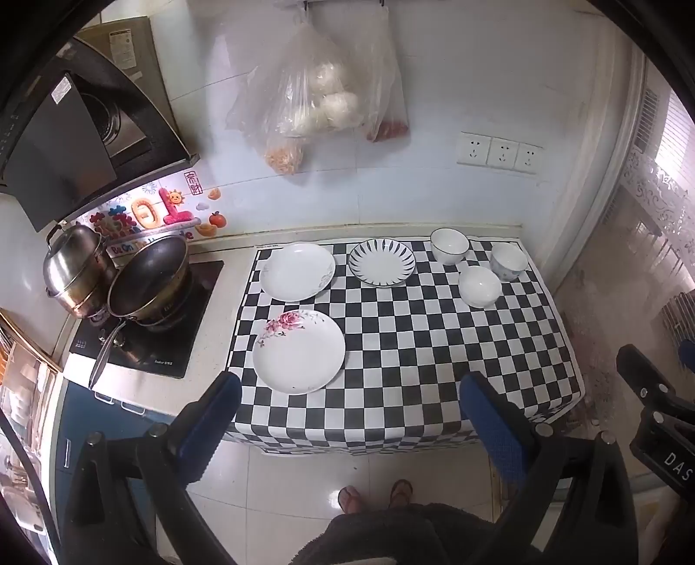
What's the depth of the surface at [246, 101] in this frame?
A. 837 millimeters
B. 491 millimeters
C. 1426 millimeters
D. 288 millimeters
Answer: B
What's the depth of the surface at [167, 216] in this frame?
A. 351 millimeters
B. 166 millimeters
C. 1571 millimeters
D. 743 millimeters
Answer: D
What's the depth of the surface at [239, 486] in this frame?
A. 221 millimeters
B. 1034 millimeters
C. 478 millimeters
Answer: B
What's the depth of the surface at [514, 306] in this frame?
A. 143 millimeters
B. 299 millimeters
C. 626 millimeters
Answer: C
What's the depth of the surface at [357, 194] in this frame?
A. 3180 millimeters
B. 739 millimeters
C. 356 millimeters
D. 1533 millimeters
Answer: B
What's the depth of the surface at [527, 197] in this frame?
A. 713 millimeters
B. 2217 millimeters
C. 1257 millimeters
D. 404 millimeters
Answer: A
